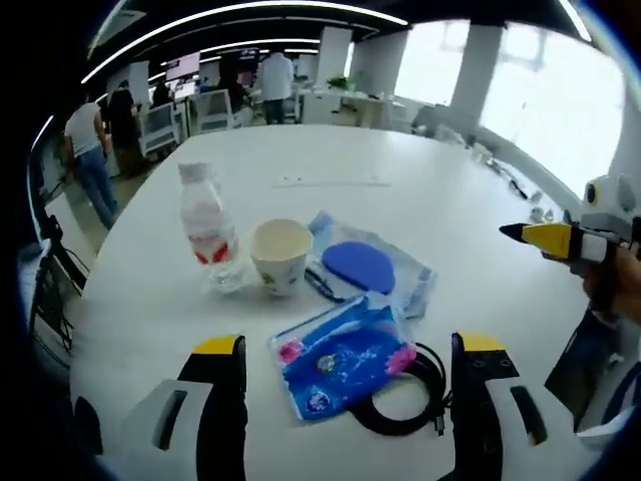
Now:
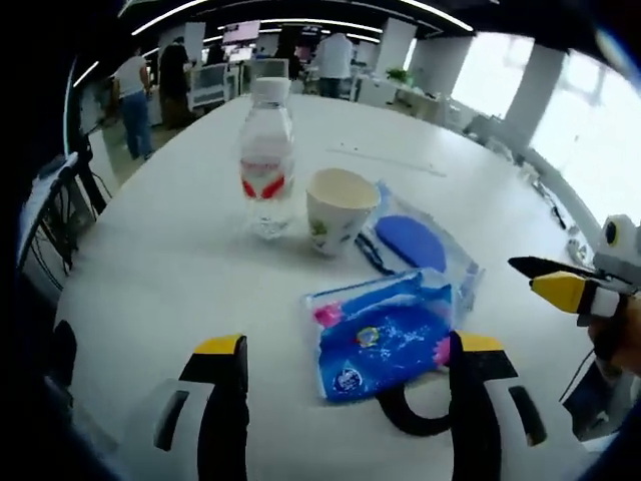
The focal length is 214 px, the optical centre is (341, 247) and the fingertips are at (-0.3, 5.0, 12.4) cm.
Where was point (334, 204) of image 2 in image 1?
[272, 260]
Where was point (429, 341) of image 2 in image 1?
[380, 357]
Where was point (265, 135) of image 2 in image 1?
[202, 205]
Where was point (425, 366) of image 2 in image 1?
[381, 378]
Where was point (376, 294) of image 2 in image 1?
[329, 323]
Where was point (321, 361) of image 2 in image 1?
[292, 390]
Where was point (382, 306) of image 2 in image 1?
[332, 336]
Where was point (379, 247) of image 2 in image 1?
[327, 278]
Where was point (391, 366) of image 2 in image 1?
[350, 385]
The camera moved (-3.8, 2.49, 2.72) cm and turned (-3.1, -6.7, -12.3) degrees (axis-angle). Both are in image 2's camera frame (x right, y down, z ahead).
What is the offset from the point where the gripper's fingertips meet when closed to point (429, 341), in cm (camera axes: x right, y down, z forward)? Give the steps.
Match in image 1: (380, 357)
Lens distortion: too large to triangulate
Depth by eye ≈ 16.0 cm
Right of the camera ≈ 7.6 cm
Down from the camera ≈ 8.0 cm
Offset = (right, down, depth) - fingertips = (7.6, 8.0, 16.0) - (-0.3, 5.0, 12.4) = (7.9, 3.0, 3.6) cm
Between the fingers? no
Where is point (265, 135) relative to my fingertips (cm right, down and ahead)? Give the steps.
Match in image 1: (202, 205)
Lens distortion: too large to triangulate
Depth by eye ≈ 15.1 cm
Right of the camera ≈ -6.2 cm
Down from the camera ≈ -9.3 cm
Offset = (right, down, depth) - fingertips = (-6.2, -9.3, 15.1) - (-0.3, 5.0, 12.4) = (-5.9, -14.3, 2.7) cm
Between the fingers? no
